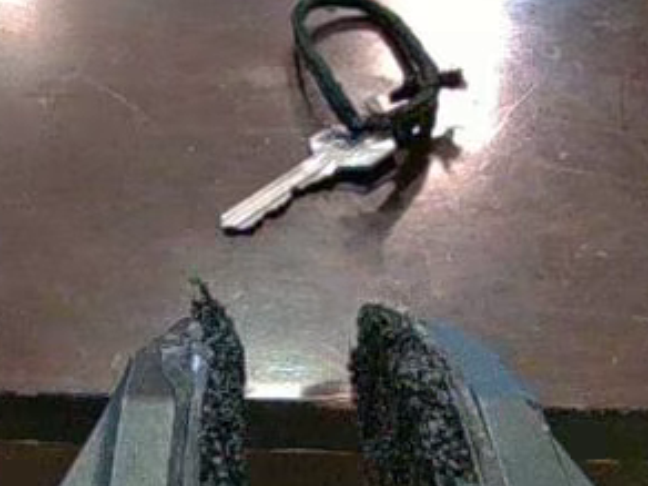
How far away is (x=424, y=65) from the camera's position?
0.746ft

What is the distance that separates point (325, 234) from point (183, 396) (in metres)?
0.104

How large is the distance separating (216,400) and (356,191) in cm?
11.5

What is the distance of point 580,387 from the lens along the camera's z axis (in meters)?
0.159

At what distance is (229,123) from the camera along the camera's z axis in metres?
0.221

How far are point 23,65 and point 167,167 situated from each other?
7.0 cm

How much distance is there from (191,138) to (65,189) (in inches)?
1.32

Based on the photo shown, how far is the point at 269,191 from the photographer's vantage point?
196mm

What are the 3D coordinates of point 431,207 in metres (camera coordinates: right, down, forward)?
(0.022, -0.007, 0.195)

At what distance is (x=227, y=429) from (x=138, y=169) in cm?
13.0

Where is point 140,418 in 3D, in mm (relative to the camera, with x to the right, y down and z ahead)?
(-17, 17, 84)

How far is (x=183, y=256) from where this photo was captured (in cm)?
18.5

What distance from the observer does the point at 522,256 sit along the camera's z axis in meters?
0.183

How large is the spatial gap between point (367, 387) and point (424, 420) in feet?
0.091

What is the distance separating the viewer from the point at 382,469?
98 mm

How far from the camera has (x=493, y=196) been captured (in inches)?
7.76

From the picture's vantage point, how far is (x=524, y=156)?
0.681ft

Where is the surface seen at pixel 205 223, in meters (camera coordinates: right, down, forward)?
(-0.026, -0.004, 0.193)
